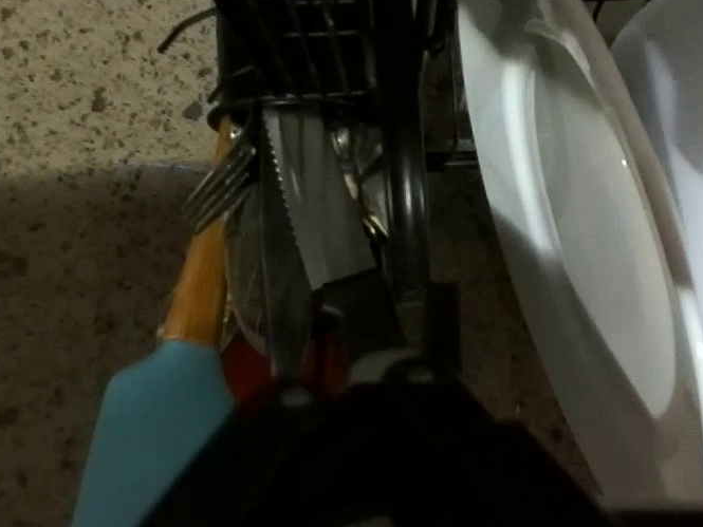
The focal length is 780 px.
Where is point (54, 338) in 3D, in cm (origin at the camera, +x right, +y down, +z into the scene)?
(-15.1, 3.8, 42.3)

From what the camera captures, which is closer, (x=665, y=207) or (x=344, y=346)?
(x=665, y=207)

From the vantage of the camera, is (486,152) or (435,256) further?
(435,256)

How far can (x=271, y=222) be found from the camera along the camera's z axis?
0.324 m

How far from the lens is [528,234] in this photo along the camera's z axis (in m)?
0.345

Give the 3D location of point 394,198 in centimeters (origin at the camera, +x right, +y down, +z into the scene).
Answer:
(1.3, -2.0, 23.2)

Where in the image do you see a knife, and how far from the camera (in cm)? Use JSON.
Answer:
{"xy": [317, 198], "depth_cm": 32.8}

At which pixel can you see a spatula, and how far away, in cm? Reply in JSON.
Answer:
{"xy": [148, 452], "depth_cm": 29.4}

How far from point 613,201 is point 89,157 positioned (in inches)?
11.62

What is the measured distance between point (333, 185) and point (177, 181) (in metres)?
0.128

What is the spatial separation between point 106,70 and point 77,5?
40 millimetres

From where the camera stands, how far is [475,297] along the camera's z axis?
1.345 ft

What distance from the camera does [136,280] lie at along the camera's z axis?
1.387ft

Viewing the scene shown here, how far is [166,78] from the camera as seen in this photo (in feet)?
1.420

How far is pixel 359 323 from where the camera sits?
29.8cm

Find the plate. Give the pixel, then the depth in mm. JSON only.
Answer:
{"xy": [580, 209], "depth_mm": 276}

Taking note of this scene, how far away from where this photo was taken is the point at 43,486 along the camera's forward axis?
416 mm

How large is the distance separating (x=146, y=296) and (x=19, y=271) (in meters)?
0.066

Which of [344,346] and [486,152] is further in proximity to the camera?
[486,152]

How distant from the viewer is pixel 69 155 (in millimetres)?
432
